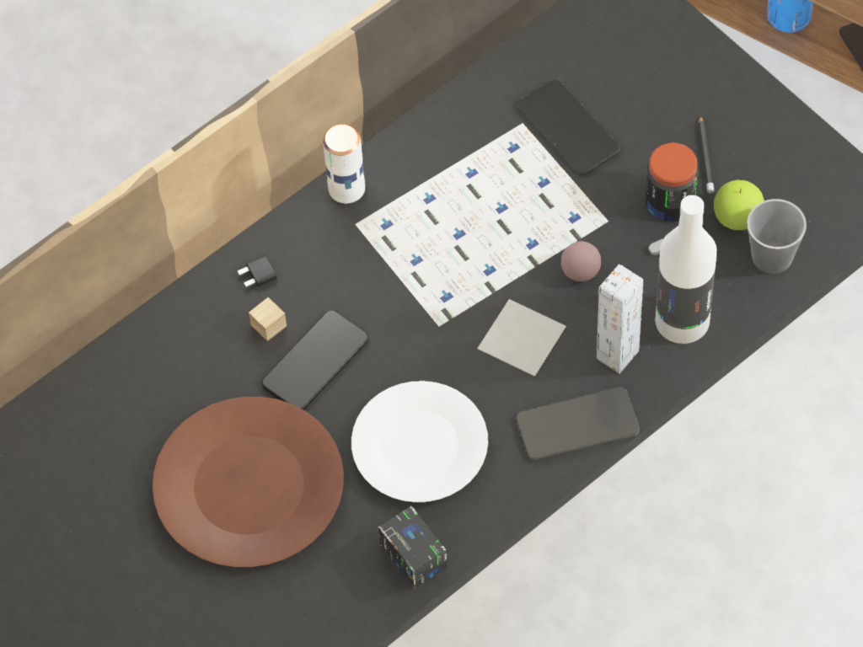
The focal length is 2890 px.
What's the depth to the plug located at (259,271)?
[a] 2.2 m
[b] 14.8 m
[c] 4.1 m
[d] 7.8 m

c

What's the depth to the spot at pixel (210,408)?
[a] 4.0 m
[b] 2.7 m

a

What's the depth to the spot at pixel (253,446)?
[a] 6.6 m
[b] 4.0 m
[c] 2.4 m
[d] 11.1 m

b

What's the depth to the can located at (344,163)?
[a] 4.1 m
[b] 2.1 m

a

